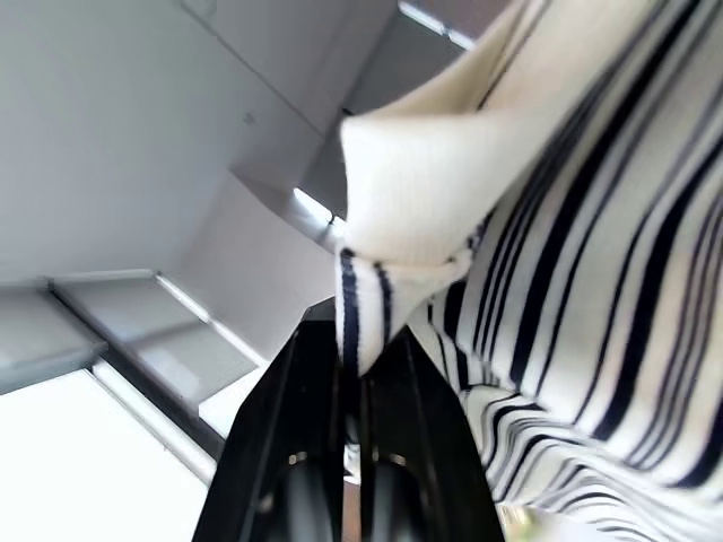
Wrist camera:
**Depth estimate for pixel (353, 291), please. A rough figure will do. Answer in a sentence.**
The estimated depth of pixel (353, 291) from the camera is 0.06 meters.

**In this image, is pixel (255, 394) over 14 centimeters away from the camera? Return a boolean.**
false

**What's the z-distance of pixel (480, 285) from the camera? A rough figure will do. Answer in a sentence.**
Pixel (480, 285) lies at roughly 0.09 meters from the camera.

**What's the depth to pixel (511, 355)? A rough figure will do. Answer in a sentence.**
The distance between the lens and pixel (511, 355) is 0.09 meters.

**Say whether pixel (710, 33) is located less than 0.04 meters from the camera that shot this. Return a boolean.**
false

